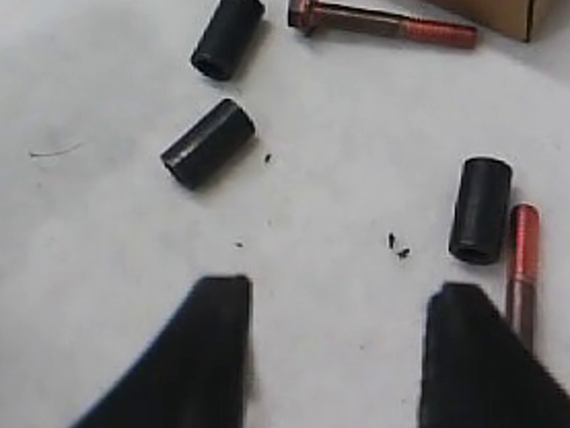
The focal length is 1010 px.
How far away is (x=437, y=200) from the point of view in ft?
1.181

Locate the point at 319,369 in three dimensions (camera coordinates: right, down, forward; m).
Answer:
(0.012, 0.051, 0.344)

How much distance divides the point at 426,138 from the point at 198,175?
85 mm

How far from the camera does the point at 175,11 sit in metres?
0.413

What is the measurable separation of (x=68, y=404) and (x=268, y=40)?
15.4 cm

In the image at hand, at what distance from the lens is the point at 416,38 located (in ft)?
1.249

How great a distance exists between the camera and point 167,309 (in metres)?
0.362

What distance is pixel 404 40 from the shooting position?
15.27 inches

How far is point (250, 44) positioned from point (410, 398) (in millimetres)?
152

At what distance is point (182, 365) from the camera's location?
0.331 feet

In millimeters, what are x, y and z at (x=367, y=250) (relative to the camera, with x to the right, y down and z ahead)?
(29, 13, 358)

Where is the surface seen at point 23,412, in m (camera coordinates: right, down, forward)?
(-0.088, 0.066, 0.357)

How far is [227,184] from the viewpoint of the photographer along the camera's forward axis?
0.377 meters

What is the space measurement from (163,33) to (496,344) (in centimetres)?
32.5

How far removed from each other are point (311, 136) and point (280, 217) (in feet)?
0.111

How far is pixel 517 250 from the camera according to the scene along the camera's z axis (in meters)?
0.339

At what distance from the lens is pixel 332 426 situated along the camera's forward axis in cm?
33.7

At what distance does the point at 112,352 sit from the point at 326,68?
131mm
